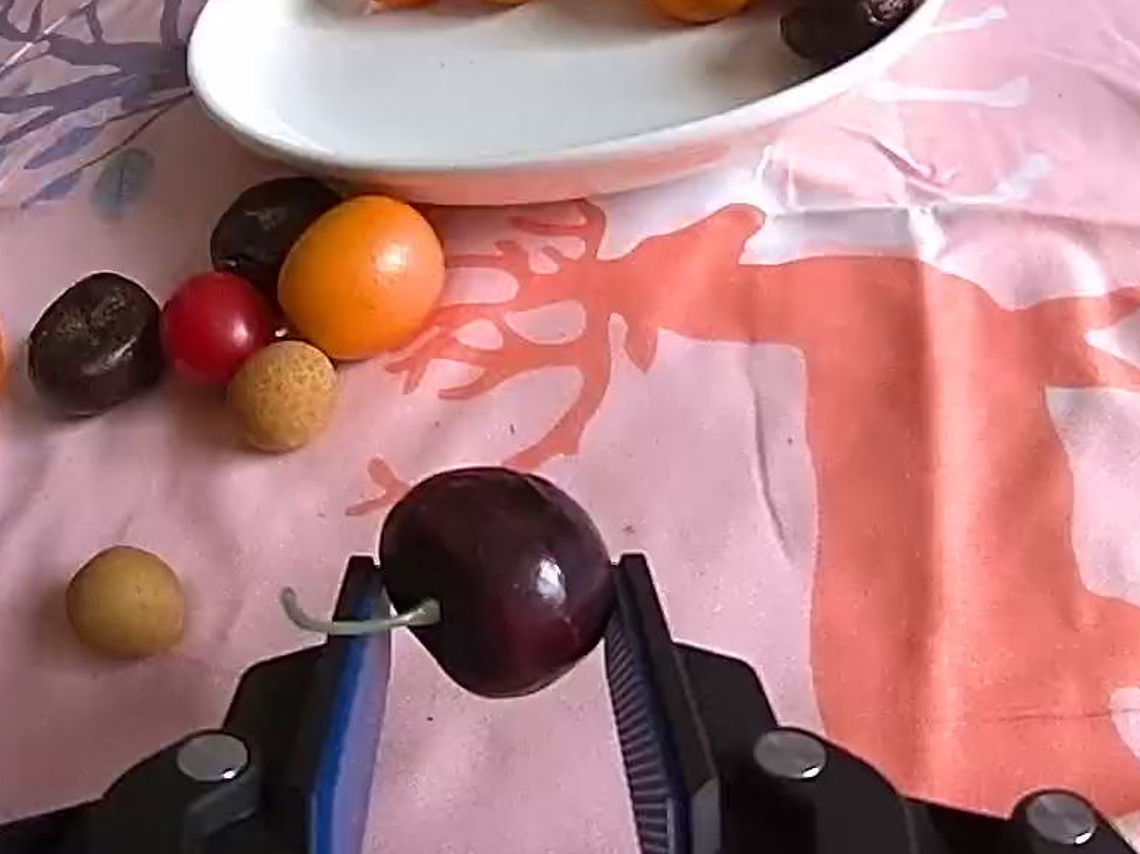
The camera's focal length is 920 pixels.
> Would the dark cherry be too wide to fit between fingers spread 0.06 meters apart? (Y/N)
N.
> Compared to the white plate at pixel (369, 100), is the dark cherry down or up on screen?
Down.
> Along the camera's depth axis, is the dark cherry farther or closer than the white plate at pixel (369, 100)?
Closer.
